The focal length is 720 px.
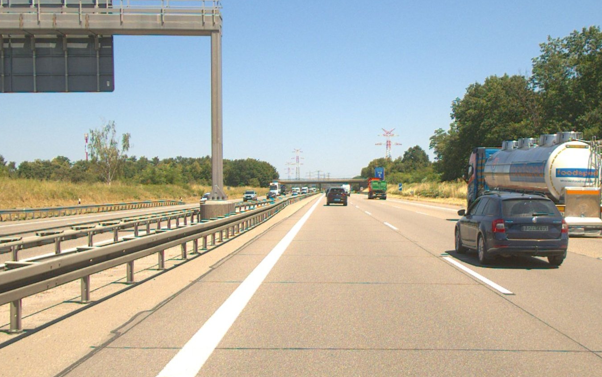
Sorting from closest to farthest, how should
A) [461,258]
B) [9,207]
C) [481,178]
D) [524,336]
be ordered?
[524,336], [461,258], [481,178], [9,207]

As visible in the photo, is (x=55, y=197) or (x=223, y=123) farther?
(x=55, y=197)

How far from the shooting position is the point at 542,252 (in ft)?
42.4

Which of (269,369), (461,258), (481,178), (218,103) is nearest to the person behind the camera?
(269,369)

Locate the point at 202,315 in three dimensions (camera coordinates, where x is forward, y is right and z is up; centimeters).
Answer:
(871, -117, -145)

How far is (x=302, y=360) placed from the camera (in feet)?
21.2

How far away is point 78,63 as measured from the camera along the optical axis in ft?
93.3

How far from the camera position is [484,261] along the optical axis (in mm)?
15577

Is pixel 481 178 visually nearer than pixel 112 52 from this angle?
No

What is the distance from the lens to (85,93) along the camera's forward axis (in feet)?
93.3

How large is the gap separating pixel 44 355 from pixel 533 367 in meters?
4.36

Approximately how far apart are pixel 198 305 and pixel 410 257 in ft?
25.4

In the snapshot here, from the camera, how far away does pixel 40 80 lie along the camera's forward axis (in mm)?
28474

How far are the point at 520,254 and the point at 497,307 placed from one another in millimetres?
4024

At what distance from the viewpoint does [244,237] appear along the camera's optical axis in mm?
22962

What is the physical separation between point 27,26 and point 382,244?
52.4 feet

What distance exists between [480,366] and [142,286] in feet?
21.3

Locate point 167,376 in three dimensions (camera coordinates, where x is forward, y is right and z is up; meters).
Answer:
(5.97, -1.08, -1.46)

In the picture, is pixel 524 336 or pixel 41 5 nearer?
pixel 524 336

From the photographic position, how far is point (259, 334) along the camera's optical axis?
7.61m

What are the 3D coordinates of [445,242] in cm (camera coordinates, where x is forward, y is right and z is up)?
(2124, 430, -153)

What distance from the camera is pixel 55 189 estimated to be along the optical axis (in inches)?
2718

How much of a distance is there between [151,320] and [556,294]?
19.3 feet
